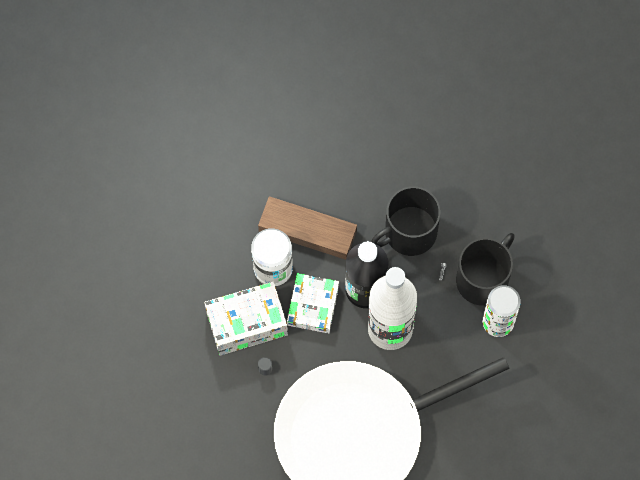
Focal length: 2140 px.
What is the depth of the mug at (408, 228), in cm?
374.5
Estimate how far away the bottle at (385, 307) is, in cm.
339.6
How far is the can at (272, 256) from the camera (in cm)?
351.2
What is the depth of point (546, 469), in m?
3.518
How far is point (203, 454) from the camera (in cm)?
352.9
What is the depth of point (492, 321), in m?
3.510
